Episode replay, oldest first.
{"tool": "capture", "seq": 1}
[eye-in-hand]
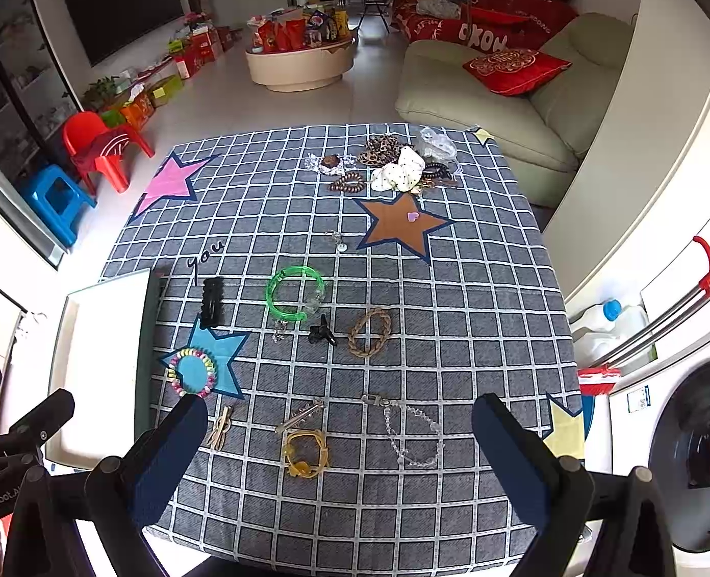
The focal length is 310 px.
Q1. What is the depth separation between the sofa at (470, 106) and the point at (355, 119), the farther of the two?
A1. 0.830 metres

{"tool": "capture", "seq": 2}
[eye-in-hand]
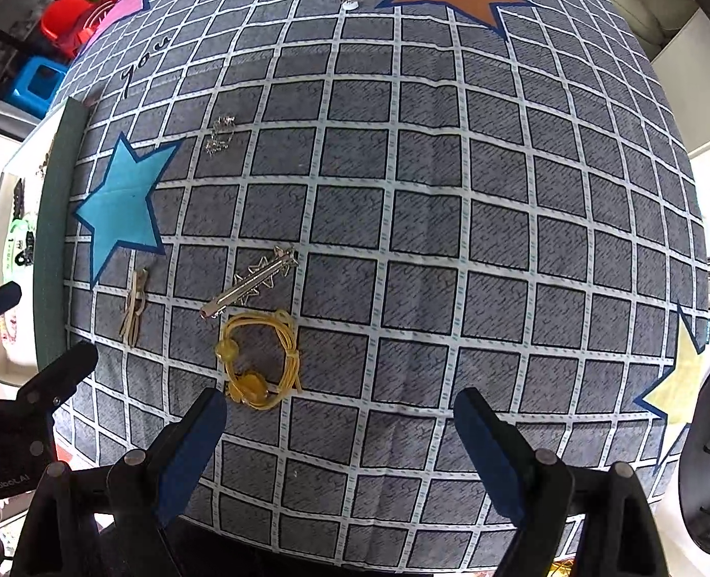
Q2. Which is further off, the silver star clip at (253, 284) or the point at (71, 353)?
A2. the silver star clip at (253, 284)

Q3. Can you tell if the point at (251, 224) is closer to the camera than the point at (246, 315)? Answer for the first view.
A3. nope

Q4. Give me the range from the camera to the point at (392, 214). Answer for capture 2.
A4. 0.165 metres

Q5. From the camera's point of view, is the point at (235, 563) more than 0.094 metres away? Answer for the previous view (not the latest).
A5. yep

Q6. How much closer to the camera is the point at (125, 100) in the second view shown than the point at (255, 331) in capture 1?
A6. 0.180 metres

